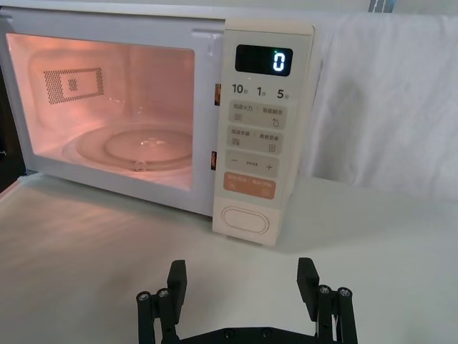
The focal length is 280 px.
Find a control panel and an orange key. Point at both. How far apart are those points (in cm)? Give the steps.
Control panel: at (243, 220), depth ~ 33.4 cm
Orange key: at (250, 183), depth ~ 31.2 cm
Difference across the image ~ 4.4 cm
Depth difference = 33.4 - 31.2 = 2.2 cm
Total distance = sqrt(difference across the image**2 + depth difference**2) = sqrt(4.4**2 + 2.2**2) = 4.9 cm
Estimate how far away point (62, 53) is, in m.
0.48
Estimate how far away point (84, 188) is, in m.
0.44
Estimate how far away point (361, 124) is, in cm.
57.0
